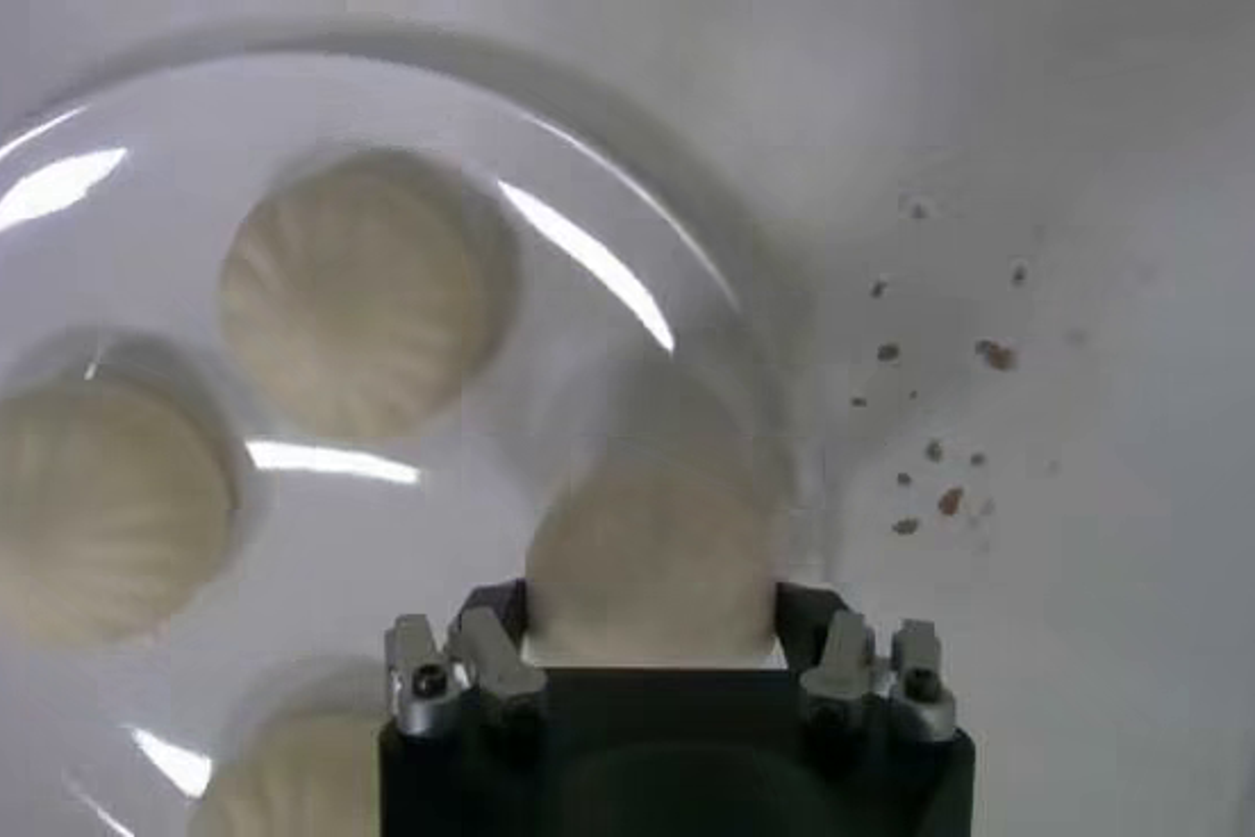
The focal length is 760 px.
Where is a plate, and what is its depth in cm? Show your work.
Location: (585, 251)
Opposite edges: (60, 108), (379, 664)
Size in the image = sqrt((379 - 60)**2 + (664 - 108)**2) = 641 px
Physical size ~ 20.0 cm
Depth = focal length * physical size / size in the image = 760 * 20.0 / 641 = 23.7 cm
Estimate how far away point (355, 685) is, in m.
0.263
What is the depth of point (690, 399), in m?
0.257
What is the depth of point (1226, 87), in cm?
27.9
